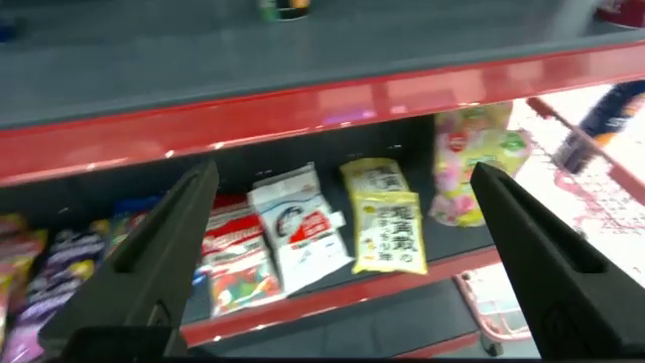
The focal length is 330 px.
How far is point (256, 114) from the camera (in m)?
0.277
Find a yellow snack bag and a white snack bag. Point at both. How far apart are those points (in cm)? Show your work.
Yellow snack bag: at (388, 227), depth: about 64.7 cm
White snack bag: at (297, 227), depth: about 62.2 cm
Difference across the image: about 17.6 cm
Depth difference = 64.7 - 62.2 = 2.5 cm
Total distance = sqrt(difference across the image^2 + depth difference^2) = sqrt(17.6^2 + 2.5^2) = 17.8 cm
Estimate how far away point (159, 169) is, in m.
0.660
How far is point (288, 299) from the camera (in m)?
0.577
